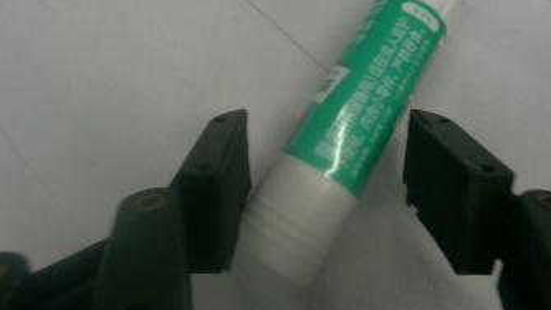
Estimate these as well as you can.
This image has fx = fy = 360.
Q: What width must the gripper clear to close on the green label @ (341, 136)?
A: 21 millimetres
Q: Report the depth value at the green label @ (341, 136).
A: 91 millimetres
Q: distance from the green label @ (341, 136) to the white cap @ (300, 204)?
A: 20 millimetres
